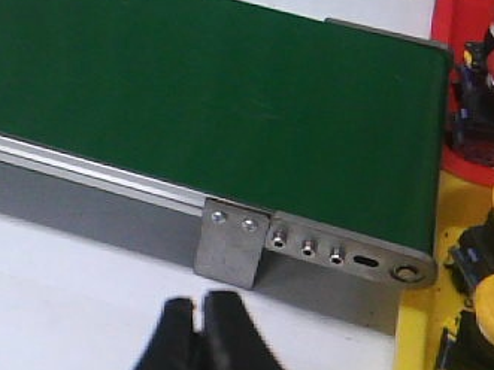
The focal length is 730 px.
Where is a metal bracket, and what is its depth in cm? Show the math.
Position in the image: (233, 229)
Endpoints: (200, 235), (262, 252)
Size in pixels = sqrt((262 - 200)^2 + (252 - 235)^2) = 64 px
True size ≈ 3.3 cm
Distance = focal length * true size / size in pixels = 730 * 3.3 / 64 = 37.6 cm
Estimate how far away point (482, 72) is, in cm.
47.3
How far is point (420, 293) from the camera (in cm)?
37.5
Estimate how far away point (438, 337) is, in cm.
38.9
